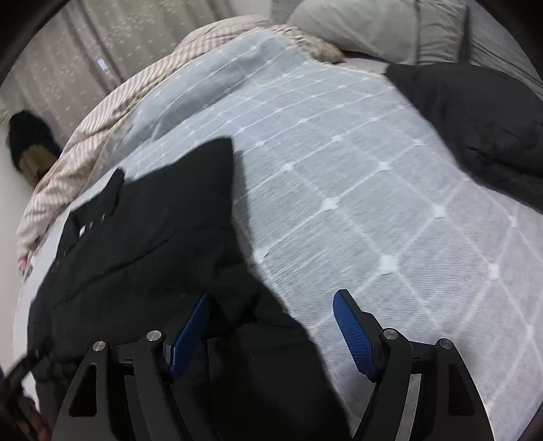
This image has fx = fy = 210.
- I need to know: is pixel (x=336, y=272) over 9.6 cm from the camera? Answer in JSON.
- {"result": true}
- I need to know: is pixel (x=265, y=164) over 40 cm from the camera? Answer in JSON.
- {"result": false}
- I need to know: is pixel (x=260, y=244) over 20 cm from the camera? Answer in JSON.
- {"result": false}
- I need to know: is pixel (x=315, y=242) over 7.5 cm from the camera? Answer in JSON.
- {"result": true}
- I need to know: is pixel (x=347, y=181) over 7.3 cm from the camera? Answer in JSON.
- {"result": true}
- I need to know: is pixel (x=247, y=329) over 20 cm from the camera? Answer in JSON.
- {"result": false}
